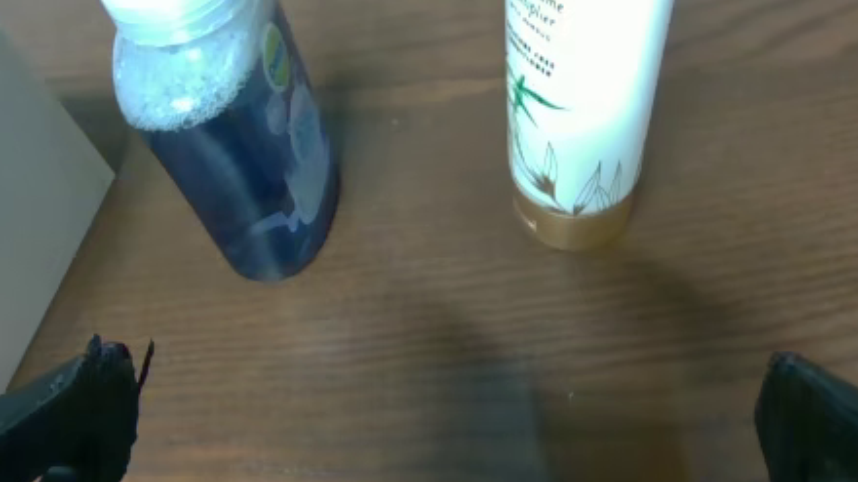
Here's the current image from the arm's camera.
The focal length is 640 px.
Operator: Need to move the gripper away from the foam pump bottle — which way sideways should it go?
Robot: Right.
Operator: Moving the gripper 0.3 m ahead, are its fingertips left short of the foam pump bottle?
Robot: Nope.
